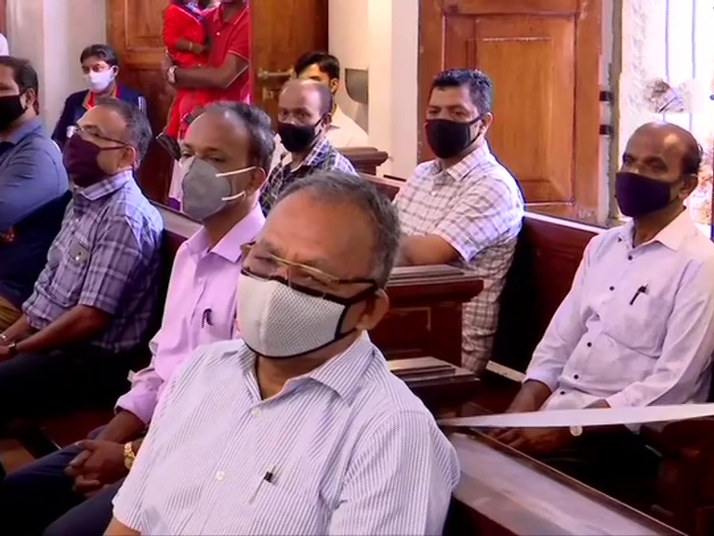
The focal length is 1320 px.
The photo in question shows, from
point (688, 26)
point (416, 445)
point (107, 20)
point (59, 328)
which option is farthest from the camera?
point (107, 20)

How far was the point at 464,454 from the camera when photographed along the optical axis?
1748 mm

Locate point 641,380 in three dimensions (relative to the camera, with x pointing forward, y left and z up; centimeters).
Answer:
(273, -59, -23)

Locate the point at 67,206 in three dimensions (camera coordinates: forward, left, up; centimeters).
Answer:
(371, 82, 17)

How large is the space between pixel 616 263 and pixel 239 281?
1.29 m

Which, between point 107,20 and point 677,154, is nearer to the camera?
point 677,154

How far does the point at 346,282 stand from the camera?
171 cm

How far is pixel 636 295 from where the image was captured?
2.75m

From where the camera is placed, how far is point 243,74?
6.11 meters

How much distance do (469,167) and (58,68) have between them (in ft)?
15.0

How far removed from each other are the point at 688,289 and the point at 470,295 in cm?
43

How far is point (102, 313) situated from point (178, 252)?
2.02ft

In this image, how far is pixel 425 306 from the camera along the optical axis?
2.58 m

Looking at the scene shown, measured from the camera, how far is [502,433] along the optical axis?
8.68 ft

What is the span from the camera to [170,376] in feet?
8.51

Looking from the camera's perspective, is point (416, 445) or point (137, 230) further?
point (137, 230)

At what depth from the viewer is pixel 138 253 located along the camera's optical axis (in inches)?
127

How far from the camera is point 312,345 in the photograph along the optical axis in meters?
1.71

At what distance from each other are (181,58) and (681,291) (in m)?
4.01

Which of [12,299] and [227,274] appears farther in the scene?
[12,299]

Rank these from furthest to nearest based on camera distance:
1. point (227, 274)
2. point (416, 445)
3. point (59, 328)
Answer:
point (59, 328), point (227, 274), point (416, 445)

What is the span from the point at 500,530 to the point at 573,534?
0.11 meters

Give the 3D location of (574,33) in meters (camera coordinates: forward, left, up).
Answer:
(5.18, -0.85, 0.91)
